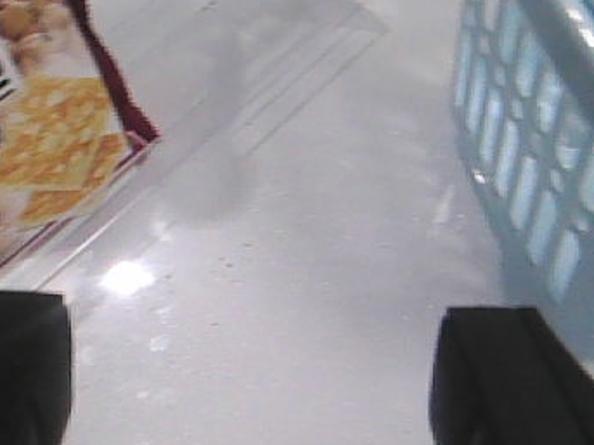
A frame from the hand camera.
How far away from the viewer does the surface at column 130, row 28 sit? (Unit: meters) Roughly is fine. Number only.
0.51
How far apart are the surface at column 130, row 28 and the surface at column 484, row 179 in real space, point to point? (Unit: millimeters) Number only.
233
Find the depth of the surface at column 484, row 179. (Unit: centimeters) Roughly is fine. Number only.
43
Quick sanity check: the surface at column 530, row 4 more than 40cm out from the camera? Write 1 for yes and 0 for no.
0
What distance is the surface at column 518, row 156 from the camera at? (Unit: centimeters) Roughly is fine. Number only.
37
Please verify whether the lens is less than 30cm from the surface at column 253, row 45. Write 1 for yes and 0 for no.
0
